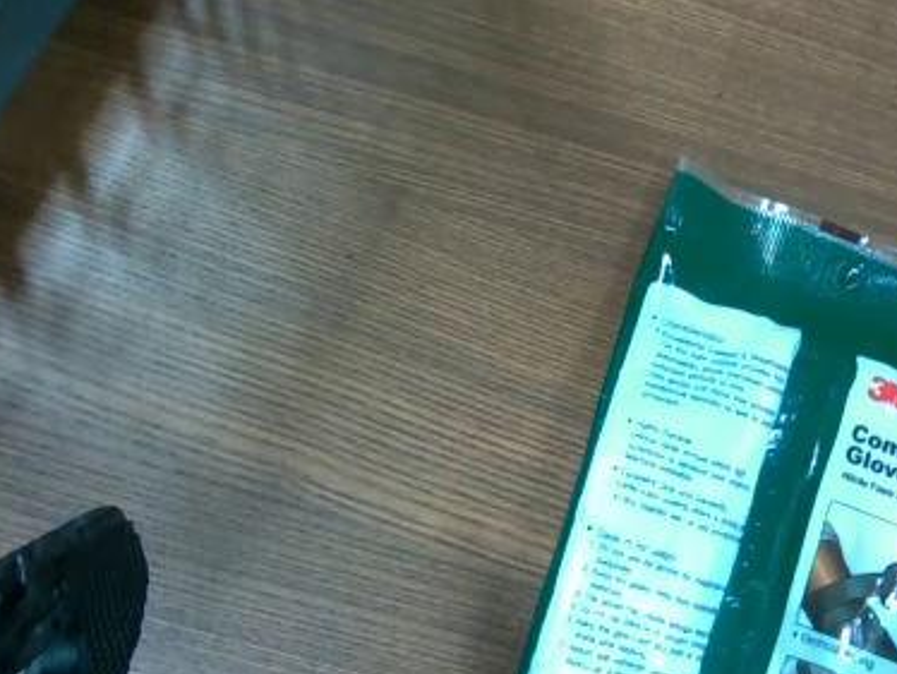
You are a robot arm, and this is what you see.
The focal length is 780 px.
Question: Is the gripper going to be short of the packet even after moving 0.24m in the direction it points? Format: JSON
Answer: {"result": false}

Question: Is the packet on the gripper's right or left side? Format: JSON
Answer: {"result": "right"}

